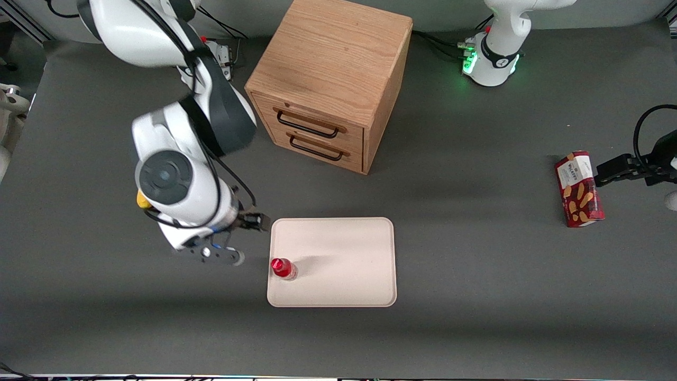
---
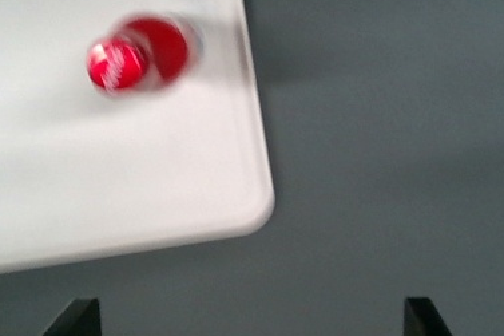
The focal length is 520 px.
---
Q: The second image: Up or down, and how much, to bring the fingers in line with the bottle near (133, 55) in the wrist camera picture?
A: up: 77 millimeters
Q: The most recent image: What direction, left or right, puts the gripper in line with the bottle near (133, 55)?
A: left
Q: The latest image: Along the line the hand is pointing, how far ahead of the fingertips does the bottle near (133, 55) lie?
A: 111 millimeters
